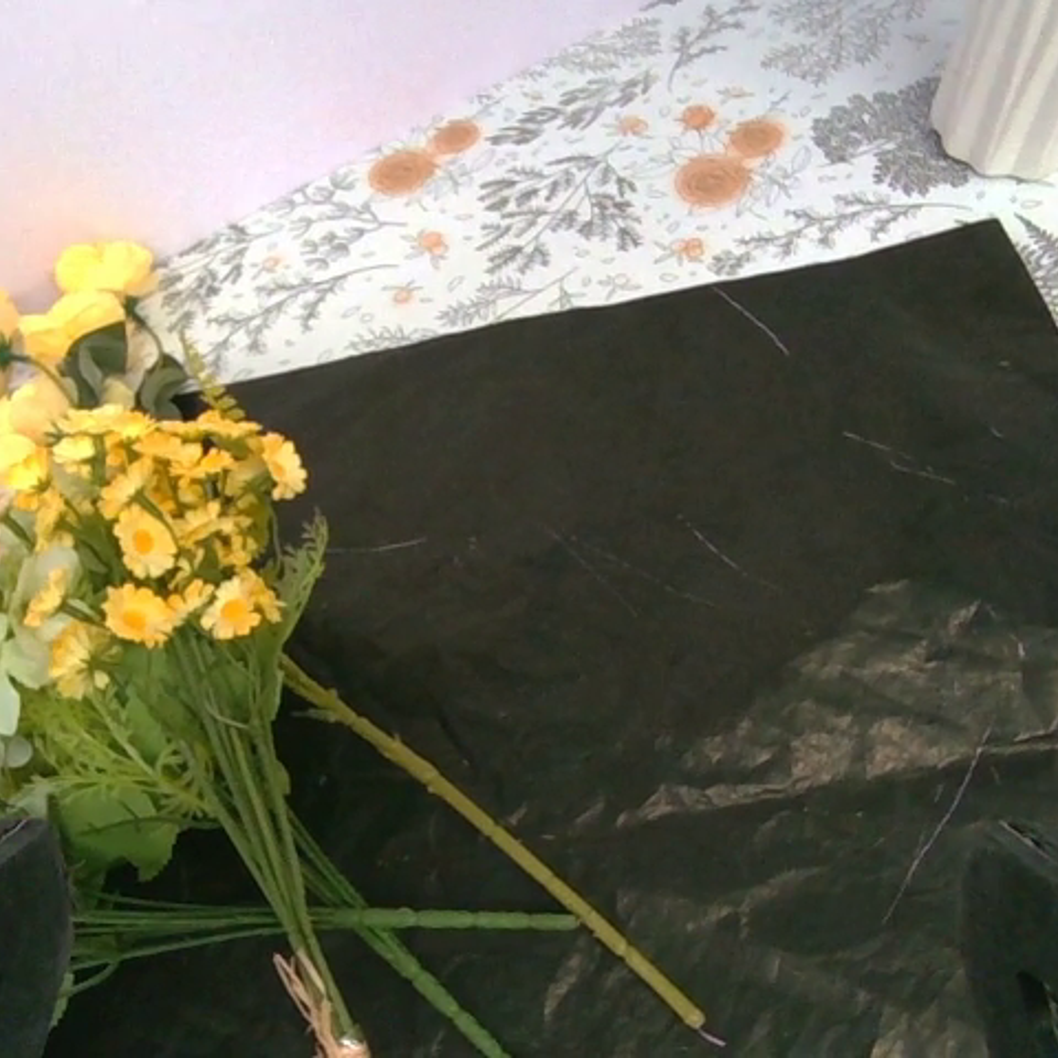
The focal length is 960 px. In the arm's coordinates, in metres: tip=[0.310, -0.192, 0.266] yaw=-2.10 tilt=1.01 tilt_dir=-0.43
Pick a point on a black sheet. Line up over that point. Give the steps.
Black sheet: pixel (794, 574)
Going straight down, the gripper lands at: (646, 1053)
Offset right in the picture ≈ 0.073 m
Offset up in the picture ≈ 0.168 m
Picture right, in the arm's axes = (cos(yaw), sin(yaw)) = (cos(-2.10), sin(-2.10)) = (-0.505, -0.863)
Picture up, in the arm's axes = (-sin(yaw), cos(yaw)) = (0.863, -0.505)
Move = offset right × picture right + offset up × picture up = 0.073 × (-0.505, -0.863) + 0.168 × (0.863, -0.505) = (0.108, -0.148) m
Goal = tip + move = (0.310, -0.192) + (0.108, -0.148) = (0.418, -0.340) m
Length of the move = √(0.108² + (-0.148)²) = 0.183 m
Lined up before moving (within 0.02 m)? 0.183 ≥ 0.02, so no
